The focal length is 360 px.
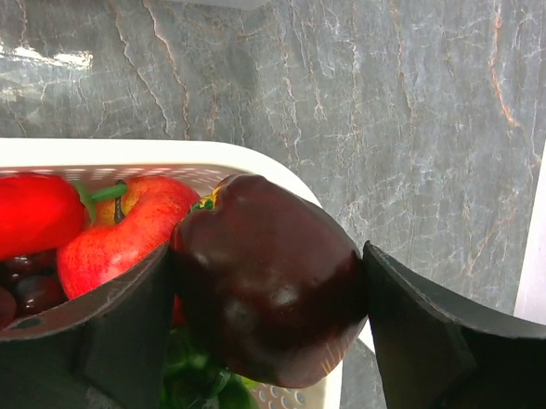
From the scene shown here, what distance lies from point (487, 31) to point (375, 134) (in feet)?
0.540

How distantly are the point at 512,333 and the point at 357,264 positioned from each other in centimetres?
7.5

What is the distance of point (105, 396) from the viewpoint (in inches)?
3.15

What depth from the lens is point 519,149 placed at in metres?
0.388

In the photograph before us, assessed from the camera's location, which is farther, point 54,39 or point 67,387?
point 54,39

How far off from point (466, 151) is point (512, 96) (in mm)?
84

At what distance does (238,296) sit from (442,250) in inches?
11.90

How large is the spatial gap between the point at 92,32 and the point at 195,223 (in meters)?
0.145

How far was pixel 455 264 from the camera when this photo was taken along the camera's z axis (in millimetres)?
370

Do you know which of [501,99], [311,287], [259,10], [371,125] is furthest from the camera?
[501,99]

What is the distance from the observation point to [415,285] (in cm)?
10.0

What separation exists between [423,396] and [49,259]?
0.158 m

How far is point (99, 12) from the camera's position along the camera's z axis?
0.201m

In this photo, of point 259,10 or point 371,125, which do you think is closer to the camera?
point 259,10

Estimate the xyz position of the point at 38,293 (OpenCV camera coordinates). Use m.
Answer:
(-0.103, 0.039, 0.158)

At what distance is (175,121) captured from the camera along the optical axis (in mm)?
228

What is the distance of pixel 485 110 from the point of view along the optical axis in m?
0.354

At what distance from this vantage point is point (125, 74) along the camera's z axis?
212mm

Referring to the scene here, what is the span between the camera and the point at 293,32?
25.4 cm

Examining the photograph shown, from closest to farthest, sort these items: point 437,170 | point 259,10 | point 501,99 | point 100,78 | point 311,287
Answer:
point 311,287, point 100,78, point 259,10, point 437,170, point 501,99

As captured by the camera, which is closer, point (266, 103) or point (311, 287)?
point (311, 287)

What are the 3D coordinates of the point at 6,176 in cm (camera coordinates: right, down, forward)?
(-10.0, -1.0, 13.6)

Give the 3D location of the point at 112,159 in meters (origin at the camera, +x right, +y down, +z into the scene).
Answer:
(-0.060, -0.017, 0.136)
